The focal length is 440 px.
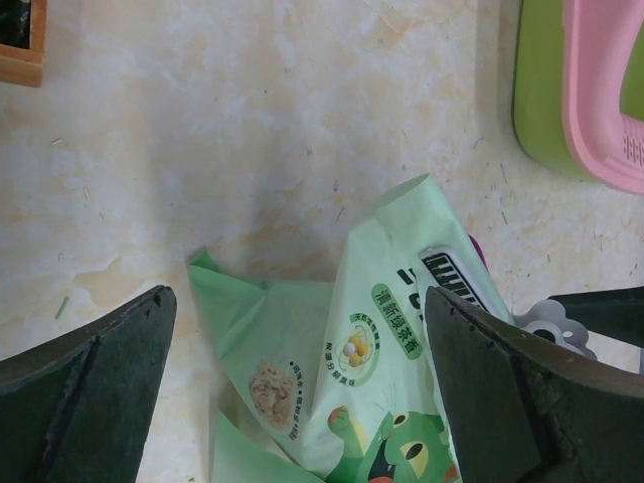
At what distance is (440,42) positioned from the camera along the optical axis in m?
0.420

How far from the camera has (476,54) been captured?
0.451 m

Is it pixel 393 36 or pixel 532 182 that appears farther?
pixel 532 182

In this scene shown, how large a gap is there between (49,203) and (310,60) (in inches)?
8.51

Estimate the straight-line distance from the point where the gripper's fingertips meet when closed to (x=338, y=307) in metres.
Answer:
0.083

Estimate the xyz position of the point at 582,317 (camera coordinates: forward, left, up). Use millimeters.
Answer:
(228, -133, -39)

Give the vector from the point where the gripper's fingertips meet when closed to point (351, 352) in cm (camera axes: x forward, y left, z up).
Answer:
(8.1, -2.3, -3.9)

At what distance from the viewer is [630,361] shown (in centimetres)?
69.9

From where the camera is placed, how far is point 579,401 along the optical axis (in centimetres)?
6.9

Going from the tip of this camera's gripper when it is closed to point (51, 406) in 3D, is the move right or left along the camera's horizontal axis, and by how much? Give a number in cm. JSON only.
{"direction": "left", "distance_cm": 4.0}

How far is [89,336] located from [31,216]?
0.643ft

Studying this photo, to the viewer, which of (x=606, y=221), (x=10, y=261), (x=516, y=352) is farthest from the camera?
(x=606, y=221)

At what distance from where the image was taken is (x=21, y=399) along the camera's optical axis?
0.066m

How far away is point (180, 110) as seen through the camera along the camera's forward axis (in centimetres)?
29.0

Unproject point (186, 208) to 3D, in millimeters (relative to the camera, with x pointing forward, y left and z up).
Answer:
(297, 94, 23)

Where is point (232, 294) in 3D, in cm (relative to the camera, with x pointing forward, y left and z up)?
(29.0, 6.0, -3.6)

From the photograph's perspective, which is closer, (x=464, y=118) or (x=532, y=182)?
(x=464, y=118)

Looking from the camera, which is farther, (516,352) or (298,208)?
(298,208)

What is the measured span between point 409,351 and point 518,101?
34.6cm

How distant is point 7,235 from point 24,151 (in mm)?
50

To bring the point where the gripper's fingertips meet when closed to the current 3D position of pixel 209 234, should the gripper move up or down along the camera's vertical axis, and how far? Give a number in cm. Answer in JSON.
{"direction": "up", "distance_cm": 2.4}

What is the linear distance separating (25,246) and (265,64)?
0.203m

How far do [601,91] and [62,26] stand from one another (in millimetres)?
427

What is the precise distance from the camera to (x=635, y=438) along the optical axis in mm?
58

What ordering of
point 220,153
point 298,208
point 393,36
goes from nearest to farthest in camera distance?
point 220,153, point 298,208, point 393,36

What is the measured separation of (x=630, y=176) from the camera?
17.86 inches

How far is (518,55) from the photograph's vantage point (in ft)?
1.578
